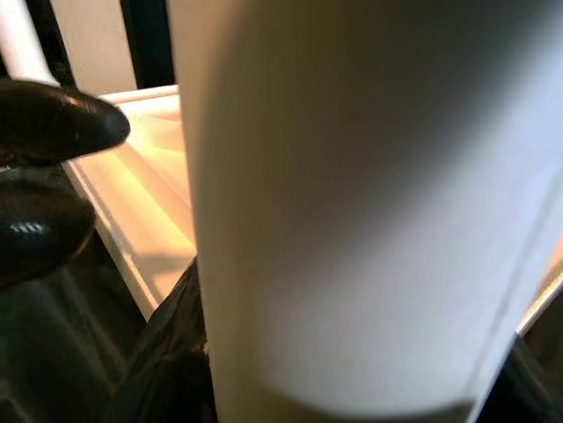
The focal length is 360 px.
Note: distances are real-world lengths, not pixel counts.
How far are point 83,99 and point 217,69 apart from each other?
8.8 cm

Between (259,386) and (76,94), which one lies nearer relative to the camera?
(259,386)

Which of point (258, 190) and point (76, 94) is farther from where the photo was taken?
point (76, 94)

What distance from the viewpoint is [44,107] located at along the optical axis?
10.9 centimetres

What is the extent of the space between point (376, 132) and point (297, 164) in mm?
11

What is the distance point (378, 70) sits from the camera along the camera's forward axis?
4.0 centimetres

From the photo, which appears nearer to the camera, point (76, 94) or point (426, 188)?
point (426, 188)

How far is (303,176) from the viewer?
0.05 metres

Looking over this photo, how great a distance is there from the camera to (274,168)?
0.155 ft

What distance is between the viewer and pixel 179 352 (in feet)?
0.20

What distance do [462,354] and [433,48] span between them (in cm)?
4.6

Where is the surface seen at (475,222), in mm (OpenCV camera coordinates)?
(26, 2, 47)

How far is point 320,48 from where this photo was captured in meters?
0.04

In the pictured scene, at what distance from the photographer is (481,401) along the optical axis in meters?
0.06

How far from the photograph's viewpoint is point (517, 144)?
0.04m

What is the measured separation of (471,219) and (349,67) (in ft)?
0.08

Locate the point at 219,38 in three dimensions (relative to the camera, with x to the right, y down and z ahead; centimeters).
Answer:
(-0.8, -2.1, 4.5)
